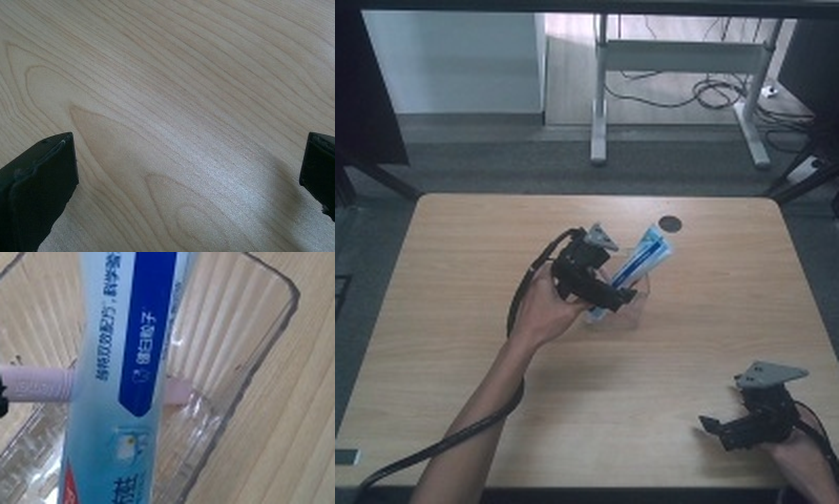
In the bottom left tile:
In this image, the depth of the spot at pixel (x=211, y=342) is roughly 18 centimeters.
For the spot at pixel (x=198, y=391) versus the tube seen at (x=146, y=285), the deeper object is the spot at pixel (x=198, y=391).
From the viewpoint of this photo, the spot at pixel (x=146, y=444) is 14 centimeters away.
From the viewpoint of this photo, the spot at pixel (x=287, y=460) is 22 centimeters away.
